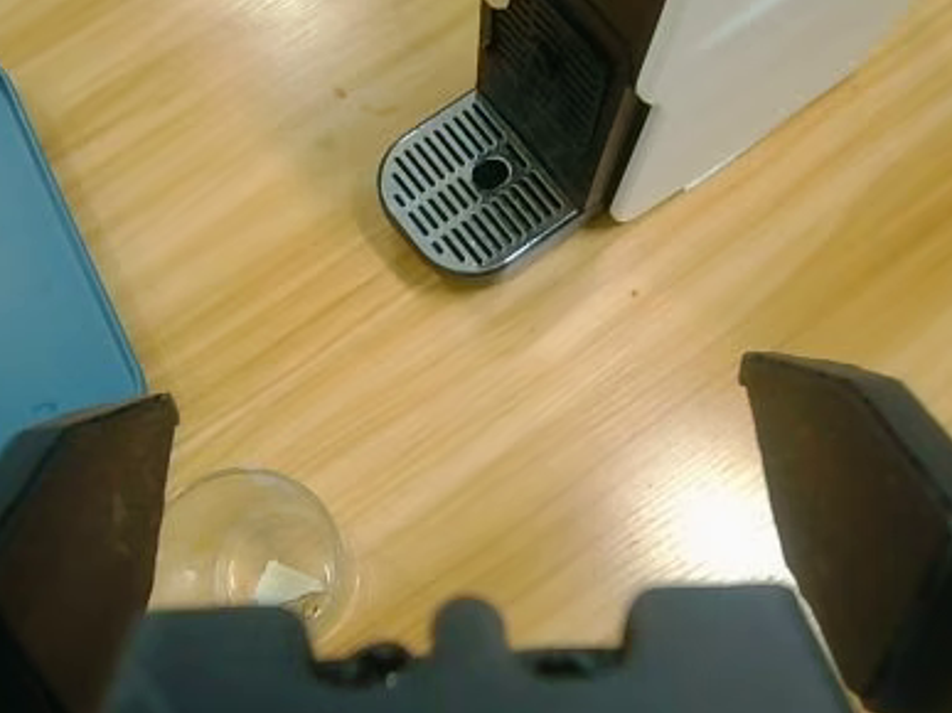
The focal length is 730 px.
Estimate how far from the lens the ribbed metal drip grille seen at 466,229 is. Its depth is about 34.7 centimeters.
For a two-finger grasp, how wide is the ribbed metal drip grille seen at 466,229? Around 7.1 centimeters across.
